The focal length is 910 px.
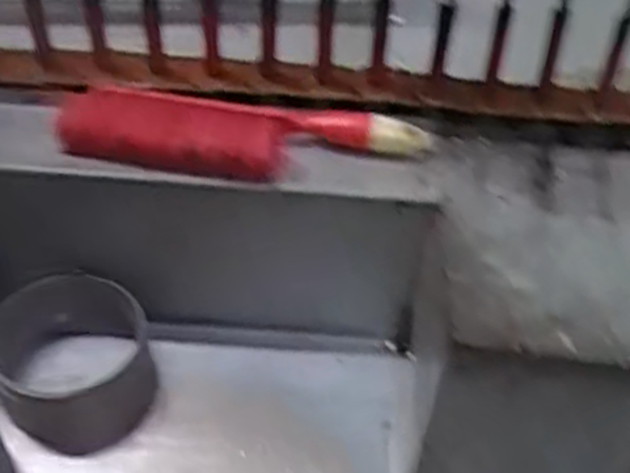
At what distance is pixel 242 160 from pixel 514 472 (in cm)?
34.1

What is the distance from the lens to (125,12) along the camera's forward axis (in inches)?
38.98

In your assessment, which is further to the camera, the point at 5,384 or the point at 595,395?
the point at 5,384

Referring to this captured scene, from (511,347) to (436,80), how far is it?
0.269 metres

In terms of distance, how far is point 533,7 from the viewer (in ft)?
2.347

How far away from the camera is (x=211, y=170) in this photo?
777 millimetres

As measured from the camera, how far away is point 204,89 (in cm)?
84.4

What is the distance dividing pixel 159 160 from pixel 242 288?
0.159 m

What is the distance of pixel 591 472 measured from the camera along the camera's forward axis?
2.308 feet

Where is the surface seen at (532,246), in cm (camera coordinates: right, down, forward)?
(17.3, 0.8, 71.8)

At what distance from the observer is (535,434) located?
68.8 cm

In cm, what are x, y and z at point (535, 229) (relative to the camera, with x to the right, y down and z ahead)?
(17.8, -0.5, 72.7)

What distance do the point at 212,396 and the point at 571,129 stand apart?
0.410 meters

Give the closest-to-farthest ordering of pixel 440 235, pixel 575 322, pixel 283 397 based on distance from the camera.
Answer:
pixel 575 322 < pixel 440 235 < pixel 283 397

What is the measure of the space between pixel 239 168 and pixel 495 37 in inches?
9.49

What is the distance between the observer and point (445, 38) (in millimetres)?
754

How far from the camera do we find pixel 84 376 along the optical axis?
844 mm

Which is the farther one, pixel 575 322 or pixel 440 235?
pixel 440 235

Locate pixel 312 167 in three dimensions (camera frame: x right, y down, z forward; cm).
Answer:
(-0.2, -6.0, 78.6)

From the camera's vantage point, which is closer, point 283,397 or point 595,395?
point 595,395

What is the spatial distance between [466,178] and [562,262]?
12.4 centimetres

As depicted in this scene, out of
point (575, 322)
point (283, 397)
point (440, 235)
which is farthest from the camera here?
point (283, 397)

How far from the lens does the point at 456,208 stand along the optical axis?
761 mm
